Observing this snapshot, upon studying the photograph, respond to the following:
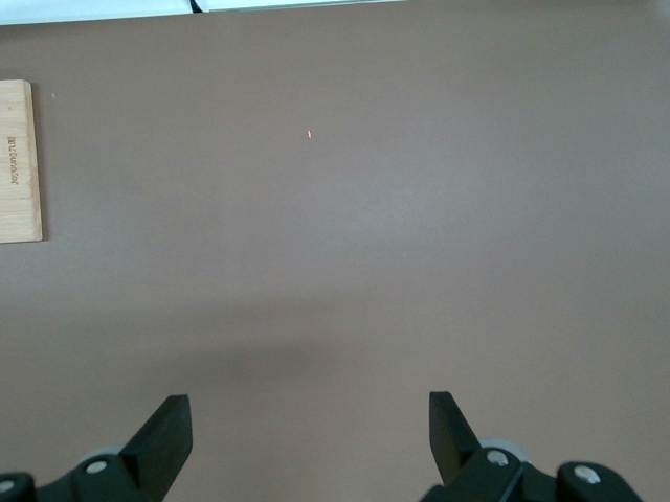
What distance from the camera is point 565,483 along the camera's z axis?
0.095 m

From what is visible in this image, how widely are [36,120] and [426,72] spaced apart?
598mm

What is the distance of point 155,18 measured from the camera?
2.001 feet

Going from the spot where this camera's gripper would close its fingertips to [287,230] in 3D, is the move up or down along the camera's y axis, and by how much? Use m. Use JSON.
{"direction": "up", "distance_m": 0.093}

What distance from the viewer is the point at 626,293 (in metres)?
0.612

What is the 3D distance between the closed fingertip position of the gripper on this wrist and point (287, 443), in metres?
0.513

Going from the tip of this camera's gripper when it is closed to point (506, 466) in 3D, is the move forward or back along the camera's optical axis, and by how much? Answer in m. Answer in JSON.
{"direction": "back", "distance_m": 0.064}

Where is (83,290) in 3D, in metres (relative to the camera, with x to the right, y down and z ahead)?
(-0.389, 0.058, 0.614)

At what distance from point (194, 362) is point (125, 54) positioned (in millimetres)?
480

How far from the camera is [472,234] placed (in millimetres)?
612

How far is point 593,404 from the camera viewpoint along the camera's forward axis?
2.015ft

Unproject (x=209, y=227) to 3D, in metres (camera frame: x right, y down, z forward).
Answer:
(-0.193, -0.038, 0.613)

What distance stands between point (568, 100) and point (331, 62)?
14.36 inches

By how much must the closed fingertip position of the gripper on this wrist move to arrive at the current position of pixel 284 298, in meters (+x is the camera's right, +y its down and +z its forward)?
(-0.070, 0.010, 0.450)

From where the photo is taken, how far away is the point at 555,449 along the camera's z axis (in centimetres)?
61.5

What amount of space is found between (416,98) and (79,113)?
0.513 meters

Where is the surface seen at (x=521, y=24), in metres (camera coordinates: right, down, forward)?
(0.279, -0.346, 0.607)

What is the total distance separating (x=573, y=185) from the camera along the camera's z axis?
0.610 meters

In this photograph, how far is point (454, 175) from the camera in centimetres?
61.1

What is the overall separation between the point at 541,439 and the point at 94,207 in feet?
2.526

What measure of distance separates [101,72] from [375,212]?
0.469m

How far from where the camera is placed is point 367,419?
61.5 cm
